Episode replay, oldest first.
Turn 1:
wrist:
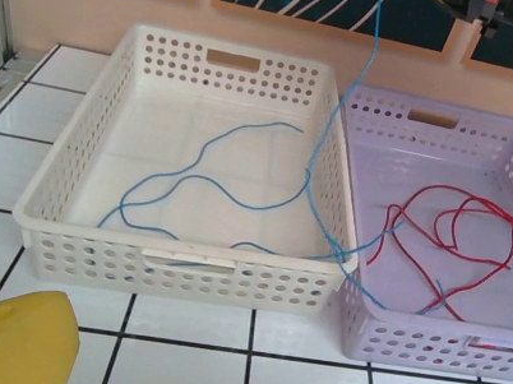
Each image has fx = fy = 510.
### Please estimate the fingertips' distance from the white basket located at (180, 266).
0.319 metres

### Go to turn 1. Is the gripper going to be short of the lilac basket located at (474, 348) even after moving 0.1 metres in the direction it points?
Yes

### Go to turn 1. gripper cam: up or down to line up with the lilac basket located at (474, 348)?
Down

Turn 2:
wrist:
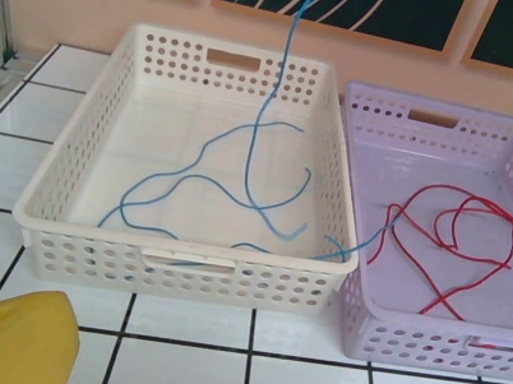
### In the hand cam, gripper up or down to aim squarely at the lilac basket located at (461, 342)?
Down

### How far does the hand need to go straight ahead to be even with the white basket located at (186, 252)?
0.219 metres

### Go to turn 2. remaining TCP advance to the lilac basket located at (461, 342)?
0.210 metres

